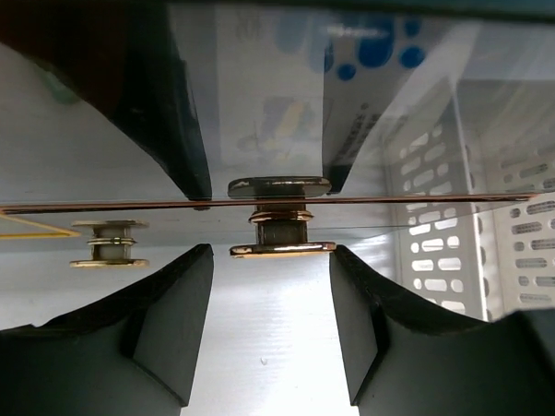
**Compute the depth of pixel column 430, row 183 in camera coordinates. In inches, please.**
Around 3.7 inches.

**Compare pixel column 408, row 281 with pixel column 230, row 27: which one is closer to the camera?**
The nearer one is pixel column 230, row 27.

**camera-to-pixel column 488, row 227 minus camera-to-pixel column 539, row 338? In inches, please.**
The gap is 9.6 inches.

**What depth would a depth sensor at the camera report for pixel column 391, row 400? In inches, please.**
I'd say 2.7 inches.

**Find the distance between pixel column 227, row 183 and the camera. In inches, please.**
I'd estimate 3.4 inches.

